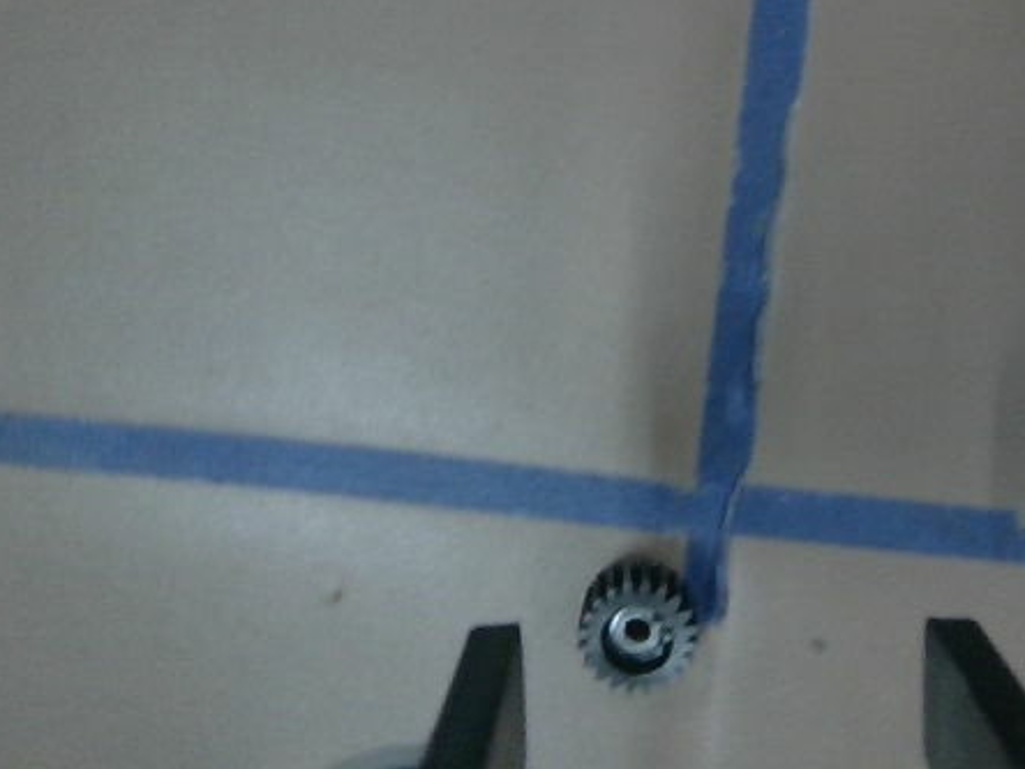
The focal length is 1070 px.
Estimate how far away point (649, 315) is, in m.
0.194
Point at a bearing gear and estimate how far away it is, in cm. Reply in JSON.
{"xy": [640, 622], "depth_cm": 19.8}
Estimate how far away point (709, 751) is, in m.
0.206
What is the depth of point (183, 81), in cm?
19.1
